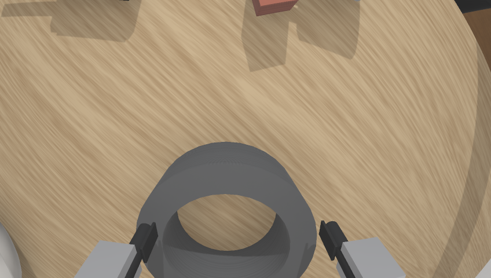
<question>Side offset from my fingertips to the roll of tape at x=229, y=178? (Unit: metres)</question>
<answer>0.004 m left</answer>
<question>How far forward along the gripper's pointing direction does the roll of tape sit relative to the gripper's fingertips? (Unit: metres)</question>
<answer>0.012 m</answer>
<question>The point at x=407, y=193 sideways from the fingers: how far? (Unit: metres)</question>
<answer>0.155 m right</answer>
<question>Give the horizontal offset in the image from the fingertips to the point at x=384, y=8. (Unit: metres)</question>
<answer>0.114 m right</answer>
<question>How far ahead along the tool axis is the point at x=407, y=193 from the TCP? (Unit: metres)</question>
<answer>0.063 m</answer>
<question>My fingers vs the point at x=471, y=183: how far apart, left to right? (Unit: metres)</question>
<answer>0.266 m right</answer>
